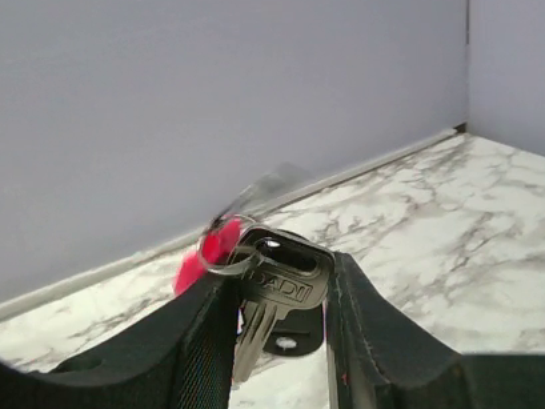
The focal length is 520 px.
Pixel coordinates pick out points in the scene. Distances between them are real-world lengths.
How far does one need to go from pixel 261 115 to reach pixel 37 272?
0.32 meters

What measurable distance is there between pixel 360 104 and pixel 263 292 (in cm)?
64.0

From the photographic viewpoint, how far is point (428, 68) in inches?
30.56

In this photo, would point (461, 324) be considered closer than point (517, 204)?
Yes

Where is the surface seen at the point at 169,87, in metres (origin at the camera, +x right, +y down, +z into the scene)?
(-0.113, -0.130, 0.589)

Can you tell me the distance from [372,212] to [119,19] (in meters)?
0.35

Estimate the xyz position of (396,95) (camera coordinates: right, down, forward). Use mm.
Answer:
(184, -162, 763)

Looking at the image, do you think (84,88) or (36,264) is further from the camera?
(36,264)

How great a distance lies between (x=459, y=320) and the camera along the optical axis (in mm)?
443

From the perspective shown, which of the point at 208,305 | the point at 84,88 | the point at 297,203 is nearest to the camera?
the point at 208,305

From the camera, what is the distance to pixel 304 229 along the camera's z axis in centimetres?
61.6

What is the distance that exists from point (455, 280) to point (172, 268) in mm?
299

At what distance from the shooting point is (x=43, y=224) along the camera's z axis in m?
0.57

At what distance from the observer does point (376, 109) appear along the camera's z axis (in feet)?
2.47

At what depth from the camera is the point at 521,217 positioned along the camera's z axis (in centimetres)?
56.9

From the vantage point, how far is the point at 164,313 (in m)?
0.10

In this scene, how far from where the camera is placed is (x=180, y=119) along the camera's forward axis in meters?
0.61

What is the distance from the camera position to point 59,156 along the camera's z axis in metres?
0.56

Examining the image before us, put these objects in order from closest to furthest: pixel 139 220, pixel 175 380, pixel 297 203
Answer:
pixel 175 380 → pixel 139 220 → pixel 297 203

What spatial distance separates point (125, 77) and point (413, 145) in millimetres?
435

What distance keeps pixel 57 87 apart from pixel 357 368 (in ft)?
1.74

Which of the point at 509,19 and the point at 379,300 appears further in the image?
the point at 509,19

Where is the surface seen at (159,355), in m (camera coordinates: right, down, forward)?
(-0.017, 0.022, 0.078)
